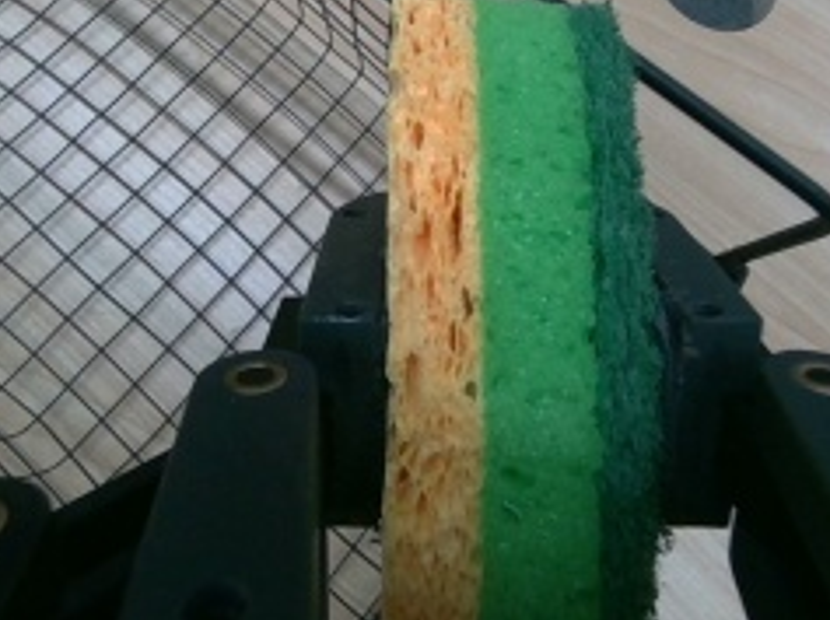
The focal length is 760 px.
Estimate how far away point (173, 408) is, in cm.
21.3
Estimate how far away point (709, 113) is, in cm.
12.6
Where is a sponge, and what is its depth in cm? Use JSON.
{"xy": [523, 355], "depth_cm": 7.1}
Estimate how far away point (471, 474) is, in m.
0.068
